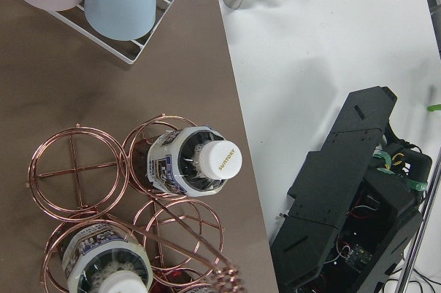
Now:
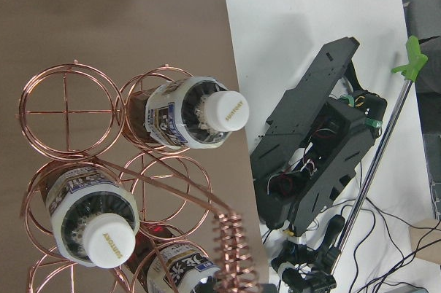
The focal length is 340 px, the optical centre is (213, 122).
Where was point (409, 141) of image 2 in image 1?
out of view
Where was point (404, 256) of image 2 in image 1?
out of view
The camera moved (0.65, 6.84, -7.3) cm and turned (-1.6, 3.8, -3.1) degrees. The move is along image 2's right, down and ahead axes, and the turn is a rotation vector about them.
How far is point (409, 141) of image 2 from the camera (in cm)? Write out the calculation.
Same point in image 1: out of view, so can't triangulate
Estimated depth: about 101.6 cm
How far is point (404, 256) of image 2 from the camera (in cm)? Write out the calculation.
Same point in image 1: out of view, so can't triangulate
Estimated depth: about 96.7 cm
